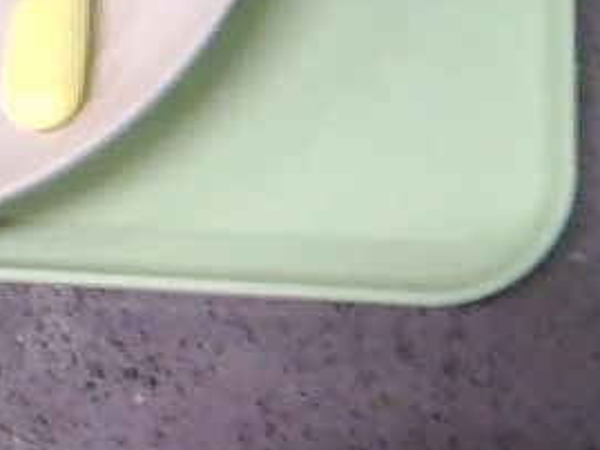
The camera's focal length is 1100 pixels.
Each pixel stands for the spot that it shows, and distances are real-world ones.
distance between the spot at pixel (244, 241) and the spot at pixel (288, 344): 2.9 cm
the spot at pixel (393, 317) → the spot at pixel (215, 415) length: 5.0 cm
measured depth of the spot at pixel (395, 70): 29.1 cm
